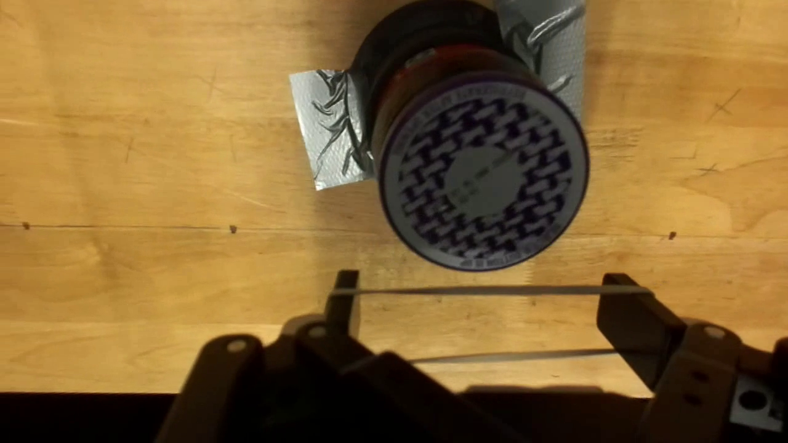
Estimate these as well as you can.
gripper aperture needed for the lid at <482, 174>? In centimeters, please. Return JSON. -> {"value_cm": 6.4}
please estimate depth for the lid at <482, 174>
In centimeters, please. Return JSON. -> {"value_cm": 13.8}
